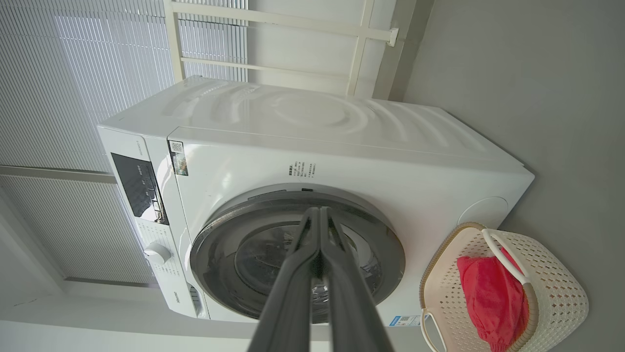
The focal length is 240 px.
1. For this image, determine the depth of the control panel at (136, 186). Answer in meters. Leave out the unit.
0.482
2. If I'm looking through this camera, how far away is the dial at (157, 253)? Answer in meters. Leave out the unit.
0.588
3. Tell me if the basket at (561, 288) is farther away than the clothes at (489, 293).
no
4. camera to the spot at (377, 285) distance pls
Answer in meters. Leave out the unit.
0.554
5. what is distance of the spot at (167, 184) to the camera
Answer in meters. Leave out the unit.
0.465
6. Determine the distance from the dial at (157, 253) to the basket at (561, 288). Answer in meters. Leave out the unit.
0.816
